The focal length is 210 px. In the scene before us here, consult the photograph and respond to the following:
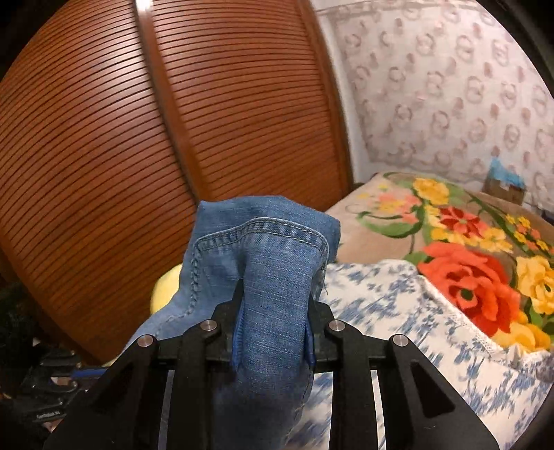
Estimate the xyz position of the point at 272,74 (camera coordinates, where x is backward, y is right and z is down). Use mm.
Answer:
(-615, 6, -552)

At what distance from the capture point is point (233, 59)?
0.513 meters

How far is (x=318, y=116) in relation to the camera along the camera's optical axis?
80.8 cm

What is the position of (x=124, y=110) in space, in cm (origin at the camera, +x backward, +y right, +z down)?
(-41.3, -40.2, -32.7)

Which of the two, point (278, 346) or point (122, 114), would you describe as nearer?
point (278, 346)

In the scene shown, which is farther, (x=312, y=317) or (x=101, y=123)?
(x=101, y=123)

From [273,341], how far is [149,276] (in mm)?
652

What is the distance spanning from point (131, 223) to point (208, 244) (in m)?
0.535

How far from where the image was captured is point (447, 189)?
0.763 metres

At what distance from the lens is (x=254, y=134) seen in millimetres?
651

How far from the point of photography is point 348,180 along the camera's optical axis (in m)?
1.046

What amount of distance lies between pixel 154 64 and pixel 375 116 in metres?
1.724

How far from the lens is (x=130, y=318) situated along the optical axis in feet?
1.870

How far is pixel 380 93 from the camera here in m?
1.316

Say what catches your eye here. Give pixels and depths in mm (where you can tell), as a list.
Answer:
- pants (274, 277)
- floral blanket (467, 263)
- brown slatted wardrobe doors (139, 138): 471 mm
- blue-and-white patterned sheet (398, 329)

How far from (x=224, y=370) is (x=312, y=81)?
0.970 metres

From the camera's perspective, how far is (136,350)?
0.056 meters

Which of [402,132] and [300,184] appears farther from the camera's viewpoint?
[402,132]
